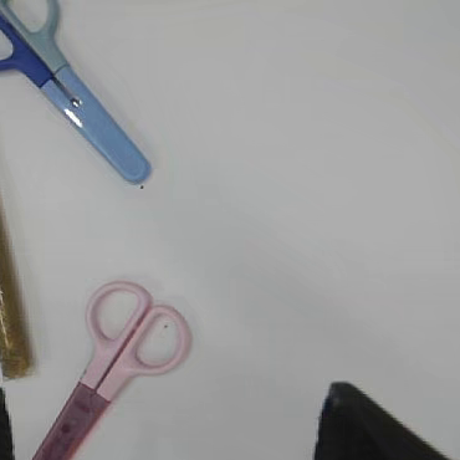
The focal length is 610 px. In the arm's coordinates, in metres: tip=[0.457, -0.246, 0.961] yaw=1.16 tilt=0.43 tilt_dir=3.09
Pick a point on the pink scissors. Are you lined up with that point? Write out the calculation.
Pink scissors: at (103, 379)
Spot straight below the gripper: (212, 317)
Gap right in the image ≈ -0.053 m
Gap up in the image ≈ -0.031 m
Image right, in the arm's axes = (cos(yaw), sin(yaw)) = (cos(1.16), sin(1.16)) = (0.399, 0.917)
Image up, in the arm's axes = (-sin(yaw), cos(yaw)) = (-0.917, 0.399)
Move = gap right × image right + gap up × image up = -0.053 × (0.399, 0.917) + (-0.031) × (-0.917, 0.399) = (0.007, -0.061) m
Target = tip + move = (0.457, -0.246) + (0.007, -0.061) = (0.464, -0.307) m
Distance to move = √(0.007² + (-0.061)²) = 0.061 m
Lined up (within 0.02 m)? 0.061 ≥ 0.02, so no
